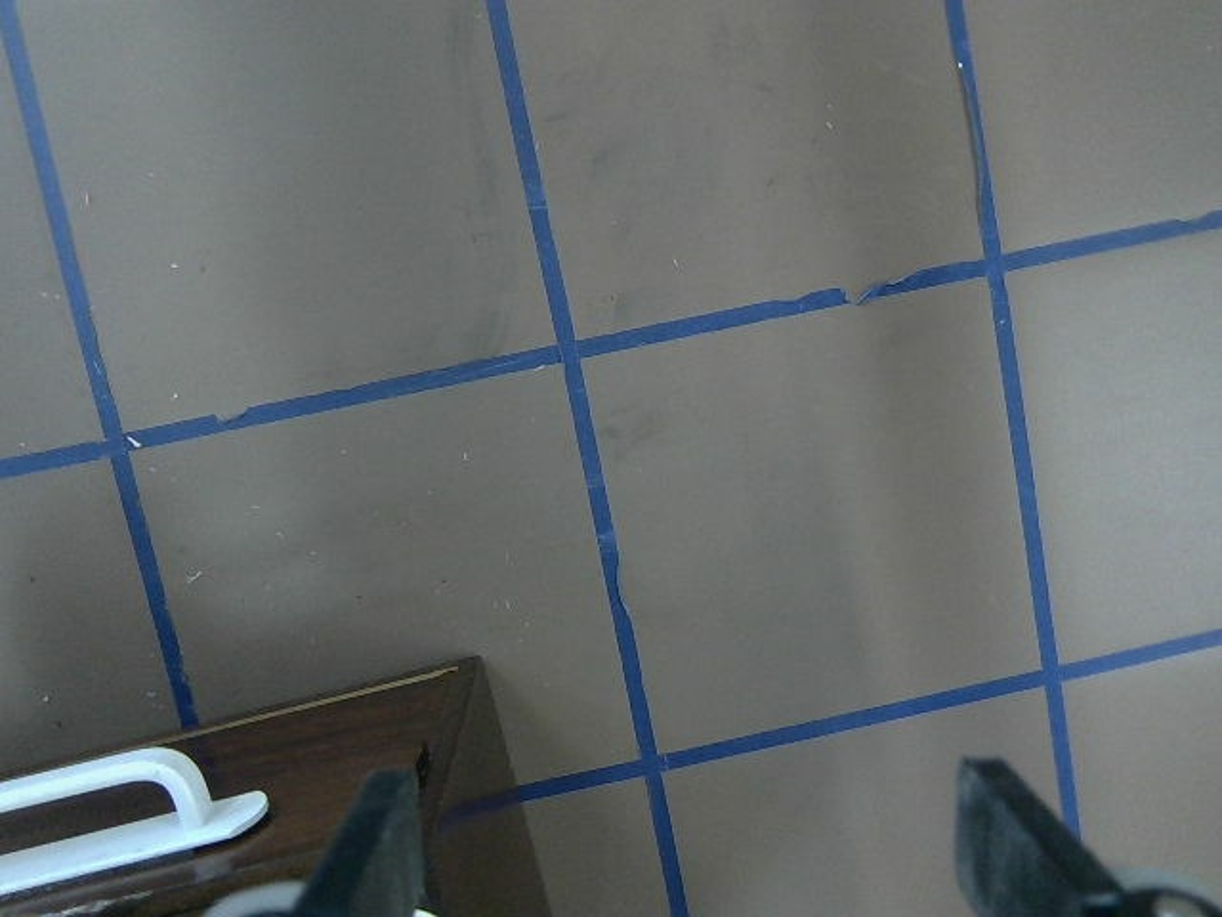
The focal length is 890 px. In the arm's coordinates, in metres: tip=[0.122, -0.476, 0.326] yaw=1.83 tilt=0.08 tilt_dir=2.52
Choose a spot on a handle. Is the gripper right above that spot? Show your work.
Handle: at (201, 822)
Spot straight below the gripper: (604, 536)
Error right in the picture ≈ -0.170 m
Error up in the picture ≈ -0.094 m
Picture right, in the arm's axes = (cos(yaw), sin(yaw)) = (cos(1.83), sin(1.83)) = (-0.256, 0.967)
Picture up, in the arm's axes = (-sin(yaw), cos(yaw)) = (-0.967, -0.256)
Move = error right × picture right + error up × picture up = -0.170 × (-0.256, 0.967) + (-0.094) × (-0.967, -0.256) = (0.134, -0.140) m
New position = tip + move = (0.122, -0.476) + (0.134, -0.140) = (0.256, -0.616) m
Length of the move = √(0.134² + (-0.140)²) = 0.194 m
Lined up (within 0.02 m)? 0.194 ≥ 0.02, so no
